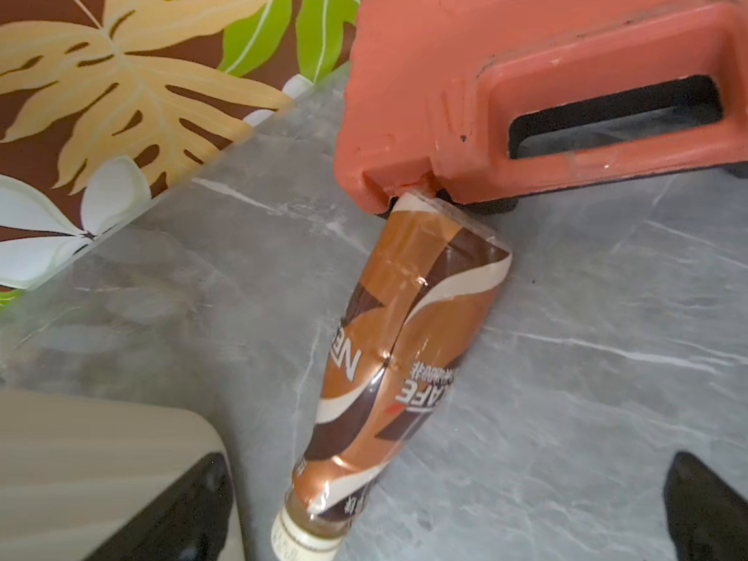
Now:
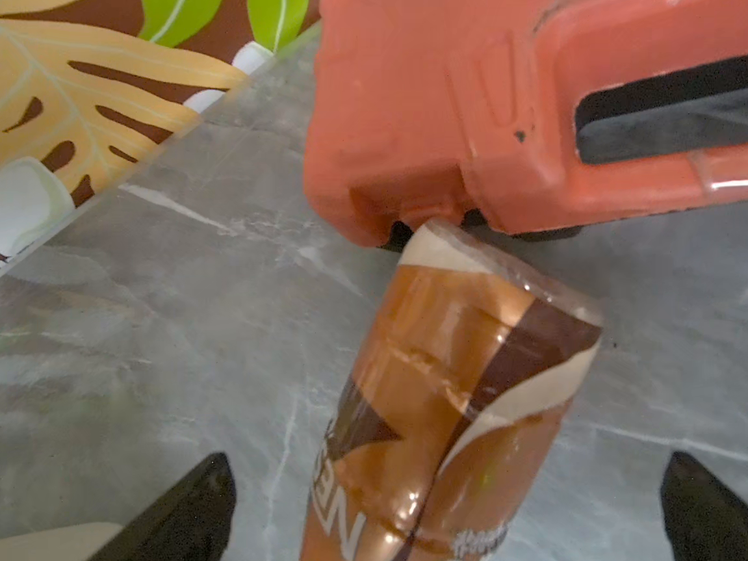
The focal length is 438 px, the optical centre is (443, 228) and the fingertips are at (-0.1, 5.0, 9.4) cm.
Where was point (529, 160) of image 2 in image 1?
[467, 152]
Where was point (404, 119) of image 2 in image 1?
[398, 129]
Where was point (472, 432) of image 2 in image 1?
[425, 300]
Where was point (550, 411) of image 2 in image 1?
[474, 297]
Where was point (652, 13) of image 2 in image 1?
[544, 69]
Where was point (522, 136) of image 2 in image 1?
[464, 138]
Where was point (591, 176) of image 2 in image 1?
[510, 165]
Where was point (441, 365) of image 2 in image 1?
[407, 263]
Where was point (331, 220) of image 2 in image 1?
[349, 193]
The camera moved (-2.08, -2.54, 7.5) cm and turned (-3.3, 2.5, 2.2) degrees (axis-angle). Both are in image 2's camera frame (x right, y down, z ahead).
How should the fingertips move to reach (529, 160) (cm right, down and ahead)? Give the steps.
In image 1: (467, 152)
Lens distortion: small
Corrected for the turn = (467, 152) rotated by (3.3, -2.5, -2.2) degrees = (445, 125)
Shift in x = 445 − 529 = -84 px
Pixels from centre = 445 − 443 = 2 px
Depth = (focal length × move right − pixels from centre × move ahead) ÷ shift = (438 × (-2.08) − 2 × 7.5) ÷ (-84) = (-911.04 − 15) ÷ (-84) = -926.04 ÷ (-84) = 11.0 cm
Right of the camera = (x − centre x) × depth ÷ focal length = (529 − 443) × 11.0 ÷ 438 = 2.2 cm
Down from the camera = (y − centre y) × depth ÷ focal length = (160 − 228) × 11.0 ÷ 438 = -1.7 cm
Offset = (right, down, depth) − fingertips = (2.2, -1.7, 11.0) − (-0.1, 5.0, 9.4) = (2.3, -6.7, 1.6) cm
Between the fingers? no
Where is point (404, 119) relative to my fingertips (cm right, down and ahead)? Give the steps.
In image 1: (398, 129)
Lens distortion: small
Corrected for the turn = (398, 129) rotated by (3.3, -2.5, -2.2) degrees = (373, 104)
Shift in x = 373 − 404 = -31 px
Pixels from centre = 373 − 443 = -70 px
Depth = (focal length × move right − pixels from centre × move ahead) ÷ shift = (438 × (-2.08) − (-70) × 7.5) ÷ (-31) = (-911.04 − (-525)) ÷ (-31) = -386.04 ÷ (-31) = 12.5 cm
Right of the camera ≈ -1.1 cm
Down from the camera ≈ -2.9 cm
Offset = (right, down, depth) − fingertips = (-1.1, -2.9, 12.5) − (-0.1, 5.0, 9.4) = (-1.0, -7.9, 3.1) cm
Between the fingers? no
